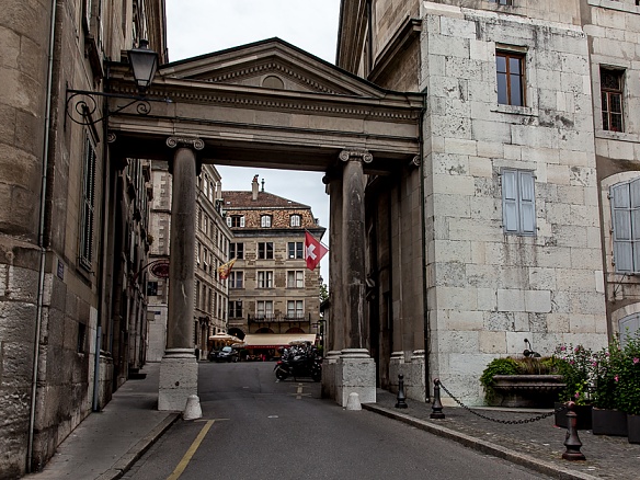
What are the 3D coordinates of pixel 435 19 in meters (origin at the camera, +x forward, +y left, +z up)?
(18.57, -3.08, 5.88)

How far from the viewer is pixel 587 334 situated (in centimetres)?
1808

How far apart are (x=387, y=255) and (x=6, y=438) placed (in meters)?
15.4

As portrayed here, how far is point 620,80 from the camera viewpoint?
20.1 m

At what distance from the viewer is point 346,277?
18.2 metres

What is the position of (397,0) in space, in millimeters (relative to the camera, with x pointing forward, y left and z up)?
(21011, -2326, 7205)

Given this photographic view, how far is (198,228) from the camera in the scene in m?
61.3

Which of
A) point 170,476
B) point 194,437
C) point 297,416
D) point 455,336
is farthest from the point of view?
point 455,336

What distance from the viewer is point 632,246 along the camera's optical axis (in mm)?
18684

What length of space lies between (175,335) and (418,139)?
813 cm

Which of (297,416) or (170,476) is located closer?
(170,476)

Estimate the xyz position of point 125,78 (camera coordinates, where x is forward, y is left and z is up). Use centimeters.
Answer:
(1642, 453, 376)

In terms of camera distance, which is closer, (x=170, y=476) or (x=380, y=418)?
(x=170, y=476)

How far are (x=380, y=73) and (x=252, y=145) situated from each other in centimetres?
626

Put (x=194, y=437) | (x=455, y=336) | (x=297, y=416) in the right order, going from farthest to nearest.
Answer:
(x=455, y=336), (x=297, y=416), (x=194, y=437)

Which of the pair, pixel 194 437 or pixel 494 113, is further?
pixel 494 113

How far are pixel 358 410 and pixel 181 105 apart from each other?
8.49m

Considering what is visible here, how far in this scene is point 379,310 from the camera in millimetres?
22849

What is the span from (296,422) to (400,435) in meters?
2.52

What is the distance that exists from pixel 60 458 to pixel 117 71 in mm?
9932

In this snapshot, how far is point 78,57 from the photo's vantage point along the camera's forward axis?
11.0 m

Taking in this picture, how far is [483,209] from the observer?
59.5ft

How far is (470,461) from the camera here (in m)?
9.40
